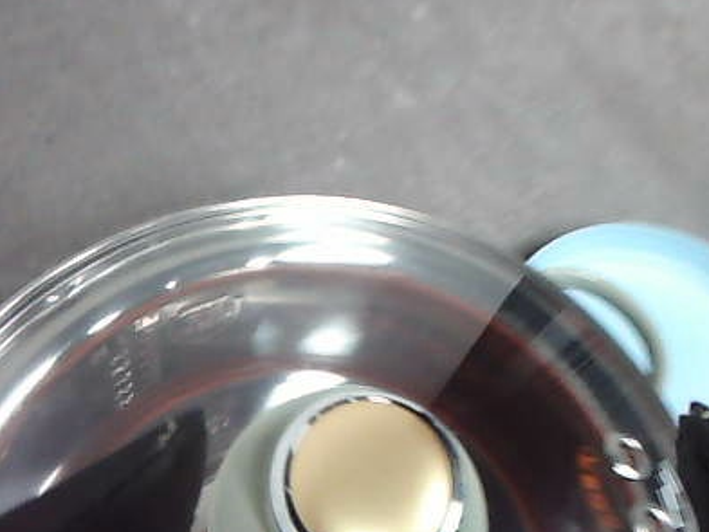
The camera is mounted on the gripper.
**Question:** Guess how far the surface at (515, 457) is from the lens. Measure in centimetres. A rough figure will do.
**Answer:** 31

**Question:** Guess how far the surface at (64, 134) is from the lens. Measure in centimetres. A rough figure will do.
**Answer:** 46

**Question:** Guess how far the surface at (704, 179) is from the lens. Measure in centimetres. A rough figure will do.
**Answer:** 53

